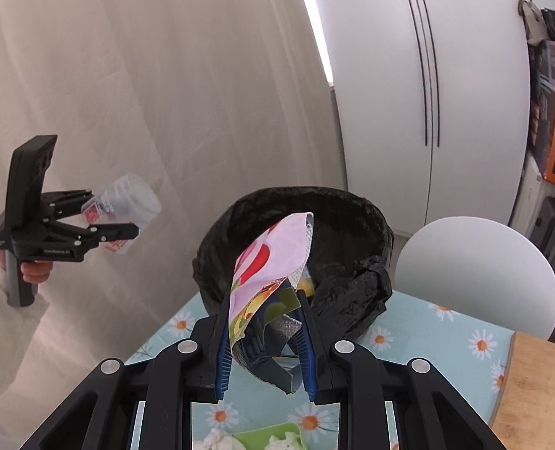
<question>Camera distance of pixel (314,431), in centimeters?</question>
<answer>26.3</answer>
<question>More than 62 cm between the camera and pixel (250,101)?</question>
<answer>Yes.</answer>
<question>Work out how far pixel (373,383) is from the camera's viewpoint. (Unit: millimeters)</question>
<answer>57</answer>
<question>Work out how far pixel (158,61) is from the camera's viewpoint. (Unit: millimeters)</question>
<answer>508</answer>
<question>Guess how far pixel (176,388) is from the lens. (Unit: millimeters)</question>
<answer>54</answer>
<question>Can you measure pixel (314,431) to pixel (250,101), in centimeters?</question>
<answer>87.2</answer>
